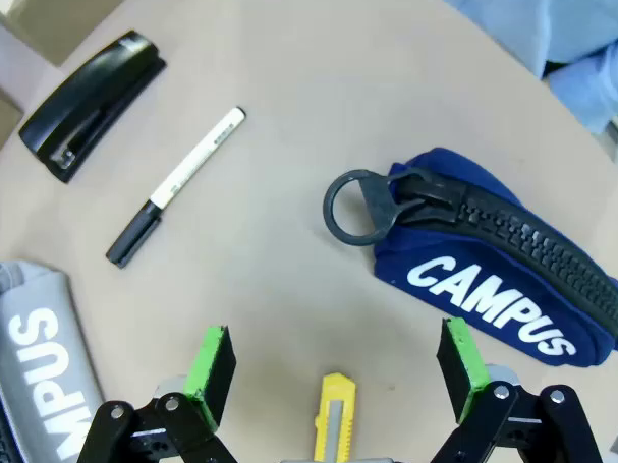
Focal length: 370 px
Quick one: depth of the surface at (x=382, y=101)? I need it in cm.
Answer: approx. 26.9 cm
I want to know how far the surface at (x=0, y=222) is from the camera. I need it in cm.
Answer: approx. 22.6 cm
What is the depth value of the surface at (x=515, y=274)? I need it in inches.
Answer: approx. 7.8 in
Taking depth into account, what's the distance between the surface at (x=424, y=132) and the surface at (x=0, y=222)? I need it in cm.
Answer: approx. 34.7 cm
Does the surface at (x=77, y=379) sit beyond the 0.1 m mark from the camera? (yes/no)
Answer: yes
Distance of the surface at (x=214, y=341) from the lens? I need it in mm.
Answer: approx. 122 mm
